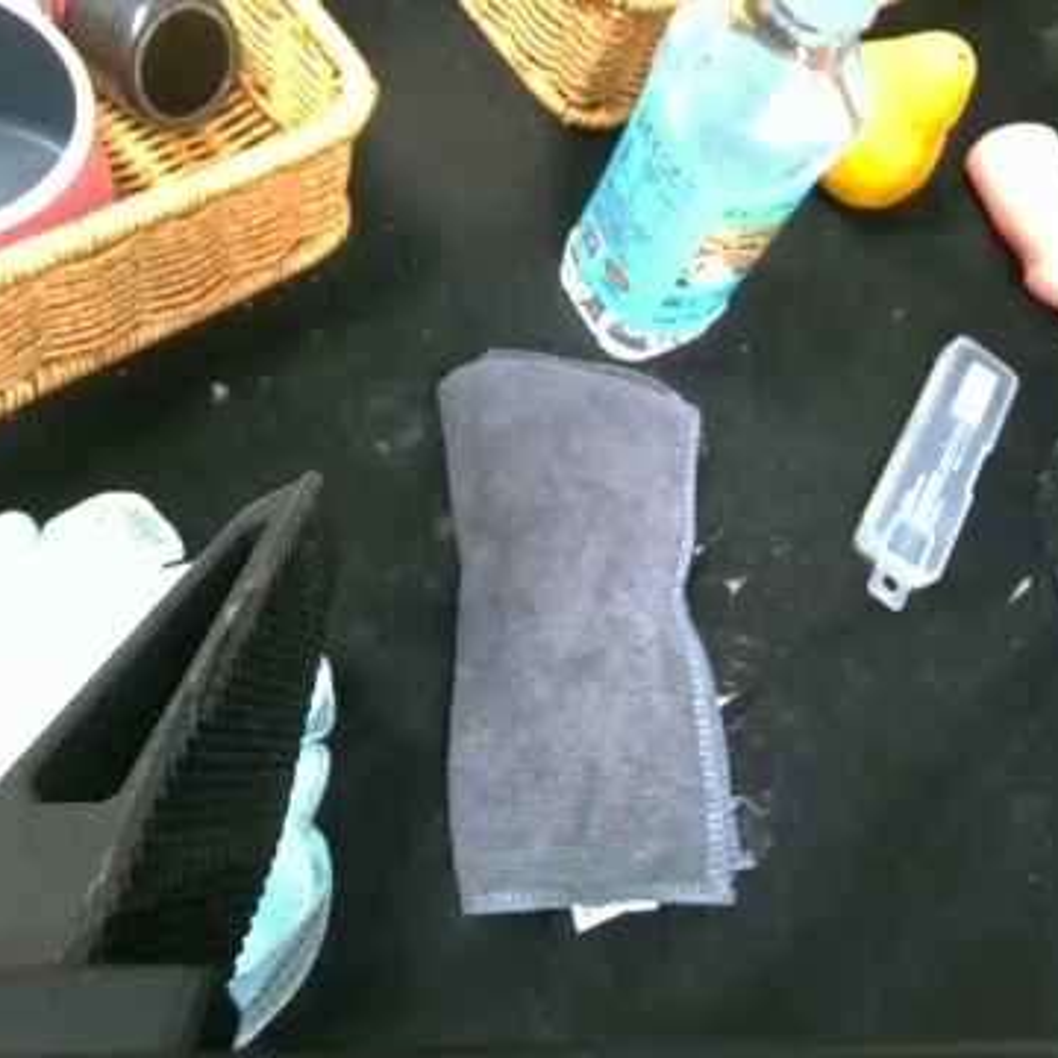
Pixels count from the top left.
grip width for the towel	7.9cm
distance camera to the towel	29.8cm
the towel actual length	17.5cm
